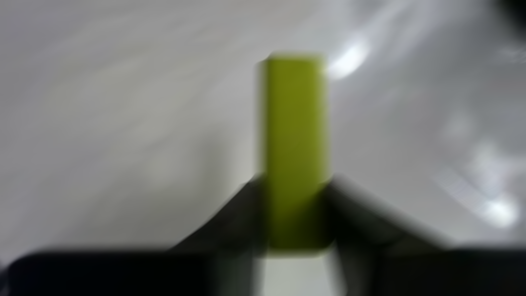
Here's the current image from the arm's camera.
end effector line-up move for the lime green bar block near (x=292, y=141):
0.0 inches to the right, then 0.9 inches up
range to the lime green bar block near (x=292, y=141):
3.9 inches
